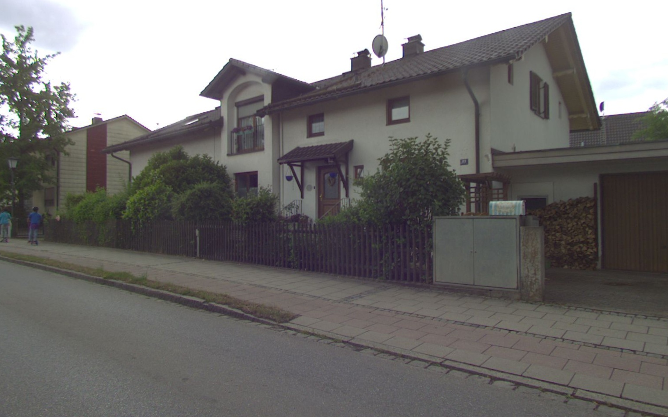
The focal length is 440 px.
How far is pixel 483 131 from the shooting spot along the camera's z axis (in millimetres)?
11522

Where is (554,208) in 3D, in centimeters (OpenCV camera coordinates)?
(546, 0, 1145)

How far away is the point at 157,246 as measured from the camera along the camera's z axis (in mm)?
13072

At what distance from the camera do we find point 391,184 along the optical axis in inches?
332

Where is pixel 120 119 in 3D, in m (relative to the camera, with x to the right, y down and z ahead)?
(-16.58, -6.71, 32.70)

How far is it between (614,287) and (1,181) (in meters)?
30.7

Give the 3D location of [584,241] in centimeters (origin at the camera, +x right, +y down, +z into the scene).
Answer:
(596, 77, 1107)

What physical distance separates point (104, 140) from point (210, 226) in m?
24.9

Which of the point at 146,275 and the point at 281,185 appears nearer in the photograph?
the point at 146,275

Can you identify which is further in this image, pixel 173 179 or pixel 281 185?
pixel 281 185

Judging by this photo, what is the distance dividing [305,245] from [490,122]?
18.8ft

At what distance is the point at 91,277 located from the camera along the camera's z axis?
8.98 metres

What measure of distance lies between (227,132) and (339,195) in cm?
596

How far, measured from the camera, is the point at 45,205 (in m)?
31.5

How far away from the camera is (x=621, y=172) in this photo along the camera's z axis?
11040 mm

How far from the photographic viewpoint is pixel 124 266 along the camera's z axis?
35.0 ft

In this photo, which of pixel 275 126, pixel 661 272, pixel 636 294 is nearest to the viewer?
pixel 636 294

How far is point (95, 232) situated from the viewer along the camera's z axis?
15.7 m

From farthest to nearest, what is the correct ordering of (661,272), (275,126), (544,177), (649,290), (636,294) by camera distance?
(275,126) → (544,177) → (661,272) → (649,290) → (636,294)

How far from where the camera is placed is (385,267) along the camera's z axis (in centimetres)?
824

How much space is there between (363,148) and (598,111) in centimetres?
1059

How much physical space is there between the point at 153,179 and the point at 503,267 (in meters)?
11.8

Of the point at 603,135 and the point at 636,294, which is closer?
the point at 636,294
